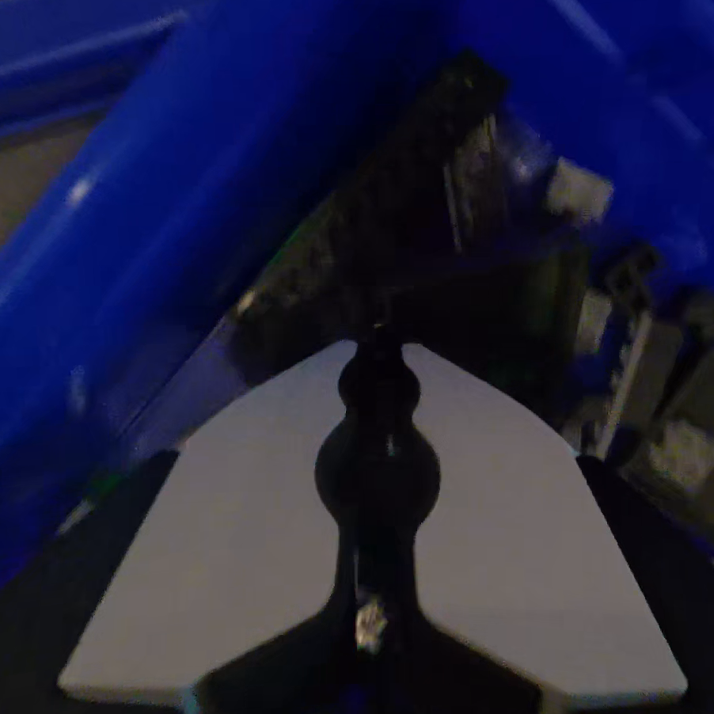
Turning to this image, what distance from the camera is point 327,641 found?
0.225ft

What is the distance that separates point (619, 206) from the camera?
0.576ft

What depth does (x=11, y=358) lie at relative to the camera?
0.102m

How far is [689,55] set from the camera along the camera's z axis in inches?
4.63

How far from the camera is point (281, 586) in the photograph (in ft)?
0.239

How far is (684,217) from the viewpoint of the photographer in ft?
0.520

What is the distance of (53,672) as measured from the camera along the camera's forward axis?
64 mm

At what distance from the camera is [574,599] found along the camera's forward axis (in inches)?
2.76

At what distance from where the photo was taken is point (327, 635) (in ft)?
0.225
